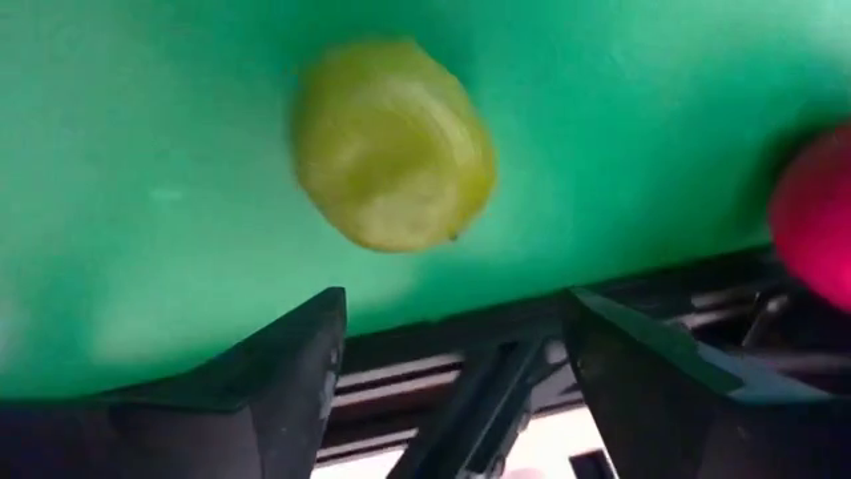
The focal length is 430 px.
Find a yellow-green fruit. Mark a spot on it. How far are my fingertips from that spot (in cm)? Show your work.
Where the fingertips would meet: at (465, 312), depth ~ 10.9 cm
Yellow-green fruit: at (391, 140), depth ~ 9.3 cm
Forward = object depth - fingertip depth = 9.3 - 10.9 = -1.6 cm
Right of the fingertips ~ -1.7 cm
Down from the fingertips ~ -4.0 cm
Total distance = sqrt(forward**2 + right**2 + down**2) = sqrt((-1.6)**2 + (-1.7)**2 + (-4.0)**2) = 4.6 cm
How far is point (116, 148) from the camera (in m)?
0.12
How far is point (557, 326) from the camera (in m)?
0.17
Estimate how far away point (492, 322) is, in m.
0.18
